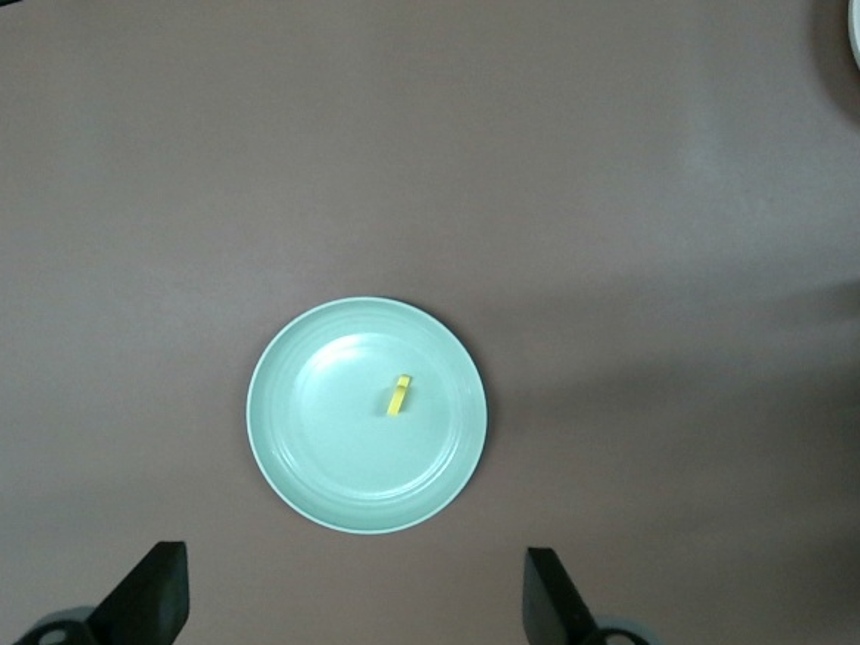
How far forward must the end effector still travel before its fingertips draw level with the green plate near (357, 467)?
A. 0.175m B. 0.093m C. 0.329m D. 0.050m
C.
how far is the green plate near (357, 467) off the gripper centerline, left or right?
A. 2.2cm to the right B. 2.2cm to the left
B.
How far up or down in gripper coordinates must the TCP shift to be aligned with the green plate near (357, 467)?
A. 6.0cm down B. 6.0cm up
A.
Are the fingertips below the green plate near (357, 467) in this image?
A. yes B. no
A.
